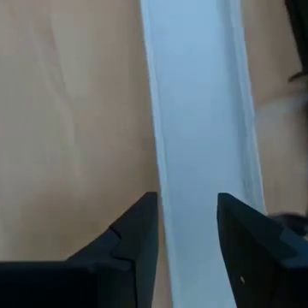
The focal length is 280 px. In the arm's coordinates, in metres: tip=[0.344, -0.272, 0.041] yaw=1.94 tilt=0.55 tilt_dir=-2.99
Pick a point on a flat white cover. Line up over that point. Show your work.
Flat white cover: pixel (194, 102)
Spot straight below the gripper: (169, 202)
Offset right in the image ≈ 0.013 m
Offset up in the image ≈ 0.054 m
Image right, in the arm's axes = (cos(yaw), sin(yaw)) = (cos(1.94), sin(1.94)) = (-0.361, 0.933)
Image up, in the arm's axes = (-sin(yaw), cos(yaw)) = (-0.933, -0.361)
Move = offset right × image right + offset up × image up = 0.013 × (-0.361, 0.933) + 0.054 × (-0.933, -0.361) = (-0.055, -0.007) m
Target = tip + move = (0.344, -0.272) + (-0.055, -0.007) = (0.289, -0.279) m
Distance to move = √((-0.055)² + (-0.007)²) = 0.055 m
Lined up already (within 0.02 m)? 0.055 ≥ 0.02, so no
